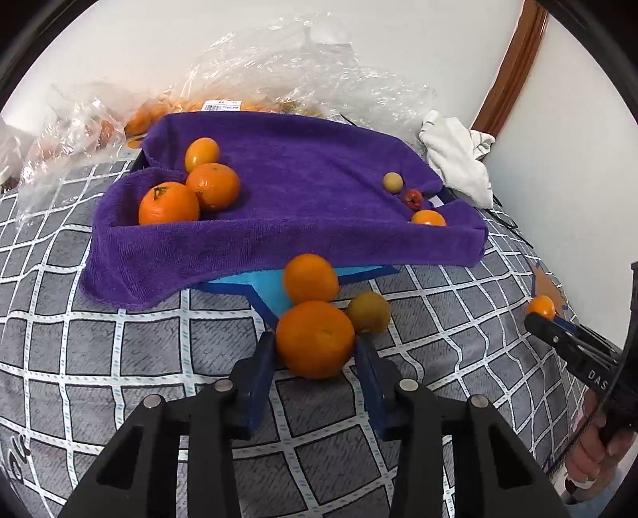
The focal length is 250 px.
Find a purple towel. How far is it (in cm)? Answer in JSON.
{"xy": [279, 191], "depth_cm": 20.4}
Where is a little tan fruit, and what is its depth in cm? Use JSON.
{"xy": [393, 182], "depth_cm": 24.8}
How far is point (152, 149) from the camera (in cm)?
16.0
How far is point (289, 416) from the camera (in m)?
0.106
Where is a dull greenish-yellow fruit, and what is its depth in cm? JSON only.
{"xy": [368, 312], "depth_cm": 13.4}
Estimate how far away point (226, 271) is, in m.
0.142
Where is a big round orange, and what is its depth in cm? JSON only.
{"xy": [315, 339], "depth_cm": 10.5}
